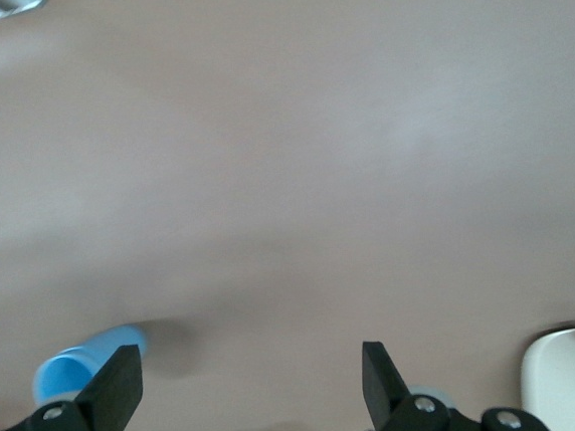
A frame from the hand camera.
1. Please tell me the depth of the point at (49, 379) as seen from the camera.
43.2 centimeters
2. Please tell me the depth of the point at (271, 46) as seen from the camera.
49.1 centimeters
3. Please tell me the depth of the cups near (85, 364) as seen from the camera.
43.2 centimeters
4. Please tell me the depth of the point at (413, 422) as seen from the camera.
9.8 centimeters
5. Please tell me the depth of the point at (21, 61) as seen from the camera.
52.1 centimeters
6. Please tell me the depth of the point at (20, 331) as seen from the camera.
56.3 centimeters
